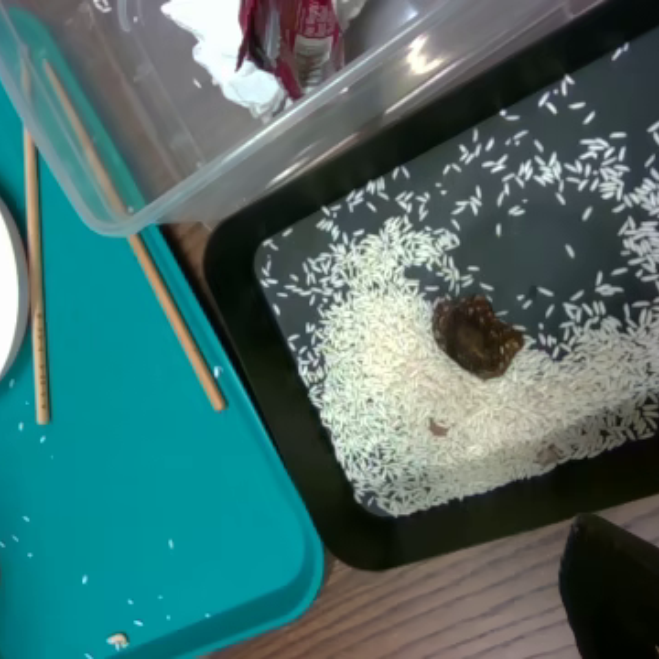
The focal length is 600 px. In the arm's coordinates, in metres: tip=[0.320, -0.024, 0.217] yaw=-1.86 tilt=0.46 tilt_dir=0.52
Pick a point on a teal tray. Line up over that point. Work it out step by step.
Teal tray: at (136, 496)
Spot straight below the gripper: (425, 349)
Offset right in the picture ≈ -0.175 m
Offset up in the picture ≈ -0.105 m
Picture right, in the arm's axes = (cos(yaw), sin(yaw)) = (cos(-1.86), sin(-1.86)) = (-0.285, -0.958)
Picture up, in the arm's axes = (-sin(yaw), cos(yaw)) = (0.958, -0.285)
Move = offset right × picture right + offset up × picture up = -0.175 × (-0.285, -0.958) + (-0.105) × (0.958, -0.285) = (-0.051, 0.198) m
Target = tip + move = (0.320, -0.024) + (-0.051, 0.198) = (0.269, 0.174) m
Length of the move = √((-0.051)² + 0.198²) = 0.204 m
Lined up already (within 0.02 m)? 0.204 ≥ 0.02, so no
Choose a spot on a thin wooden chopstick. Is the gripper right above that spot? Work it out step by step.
Thin wooden chopstick: at (167, 304)
Spot straight below the gripper: (425, 349)
Offset right in the picture ≈ -0.148 m
Offset up in the picture ≈ 0.017 m
Picture right, in the arm's axes = (cos(yaw), sin(yaw)) = (cos(-1.86), sin(-1.86)) = (-0.285, -0.958)
Picture up, in the arm's axes = (-sin(yaw), cos(yaw)) = (0.958, -0.285)
Move = offset right × picture right + offset up × picture up = -0.148 × (-0.285, -0.958) + 0.017 × (0.958, -0.285) = (0.058, 0.137) m
Target = tip + move = (0.320, -0.024) + (0.058, 0.137) = (0.378, 0.113) m
Length of the move = √(0.058² + 0.137²) = 0.149 m
Lined up (within 0.02 m)? 0.149 ≥ 0.02, so no
